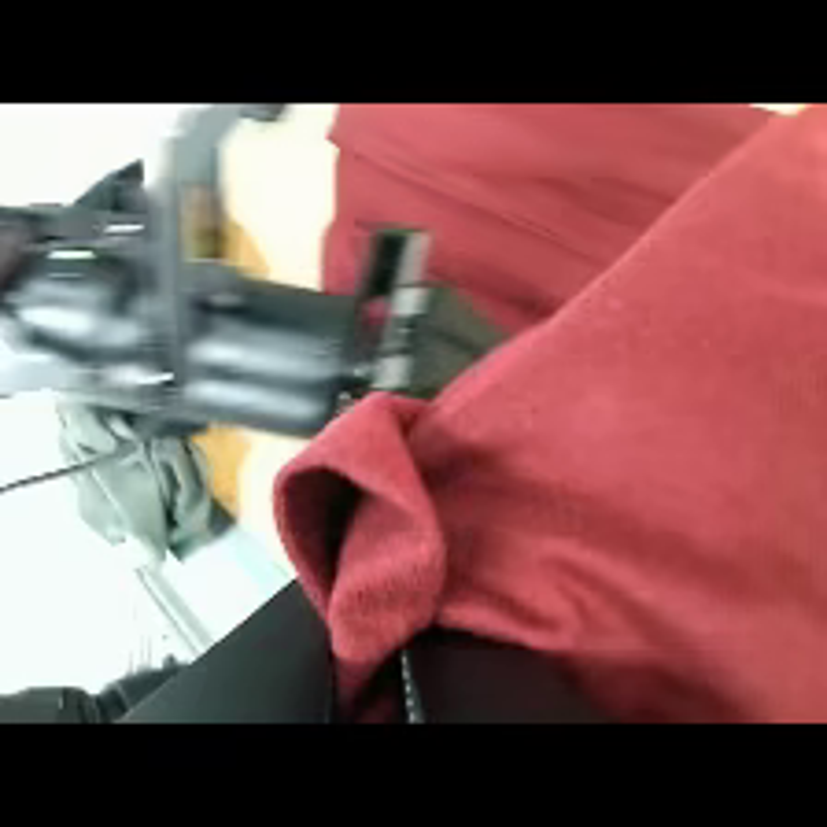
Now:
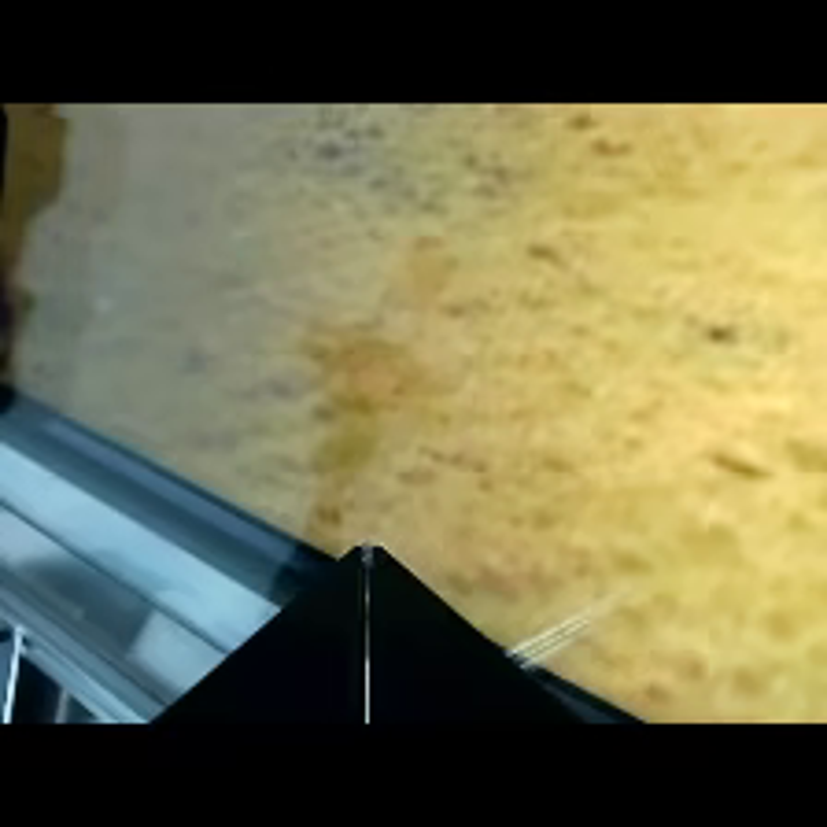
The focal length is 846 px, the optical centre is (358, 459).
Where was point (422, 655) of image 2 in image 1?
on the gripper
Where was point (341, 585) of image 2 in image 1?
on the gripper
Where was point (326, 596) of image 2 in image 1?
on the gripper
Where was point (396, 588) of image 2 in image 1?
on the gripper
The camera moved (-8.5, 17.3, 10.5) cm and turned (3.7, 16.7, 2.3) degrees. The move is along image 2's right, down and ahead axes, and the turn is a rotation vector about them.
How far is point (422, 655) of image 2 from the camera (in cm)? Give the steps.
In image 1: it moves with the camera, so can't triangulate
Depth by eye ≈ 14.0 cm
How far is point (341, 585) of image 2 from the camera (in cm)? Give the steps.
In image 1: it moves with the camera, so can't triangulate
Depth by eye ≈ 17.3 cm
